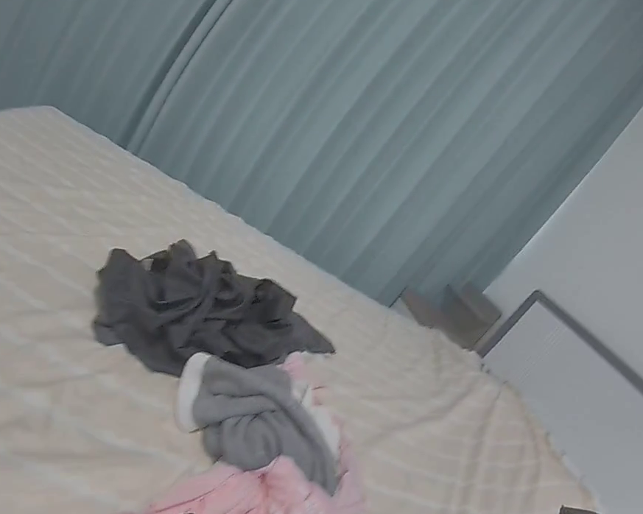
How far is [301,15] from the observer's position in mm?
1294

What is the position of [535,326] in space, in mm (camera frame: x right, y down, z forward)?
(922, 279, 1473)

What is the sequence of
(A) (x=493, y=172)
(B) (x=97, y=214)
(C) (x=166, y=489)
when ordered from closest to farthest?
1. (C) (x=166, y=489)
2. (B) (x=97, y=214)
3. (A) (x=493, y=172)

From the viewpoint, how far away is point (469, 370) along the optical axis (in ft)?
3.751

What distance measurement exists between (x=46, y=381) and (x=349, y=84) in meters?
1.361

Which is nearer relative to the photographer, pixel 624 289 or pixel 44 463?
pixel 44 463

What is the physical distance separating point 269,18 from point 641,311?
5.578 ft

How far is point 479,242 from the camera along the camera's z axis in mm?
1778

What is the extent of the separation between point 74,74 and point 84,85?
58 mm

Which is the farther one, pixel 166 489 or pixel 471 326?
pixel 471 326

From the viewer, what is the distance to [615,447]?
2.967ft

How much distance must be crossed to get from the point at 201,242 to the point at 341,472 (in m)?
0.677

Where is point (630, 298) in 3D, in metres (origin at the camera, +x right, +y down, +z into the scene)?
(1.165, 0.114, 1.165)

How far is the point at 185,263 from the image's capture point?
543 millimetres

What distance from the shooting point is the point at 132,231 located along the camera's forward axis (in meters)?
0.775

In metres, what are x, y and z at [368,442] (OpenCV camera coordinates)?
(0.079, 0.327, 0.620)

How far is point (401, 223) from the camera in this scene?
1666mm

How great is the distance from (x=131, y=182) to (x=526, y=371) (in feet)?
5.058

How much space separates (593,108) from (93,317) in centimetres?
209.9

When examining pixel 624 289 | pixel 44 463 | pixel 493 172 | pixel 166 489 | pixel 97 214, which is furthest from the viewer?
pixel 493 172

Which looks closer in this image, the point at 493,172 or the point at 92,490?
the point at 92,490

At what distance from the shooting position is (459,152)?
1570 millimetres

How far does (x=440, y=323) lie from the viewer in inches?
68.36
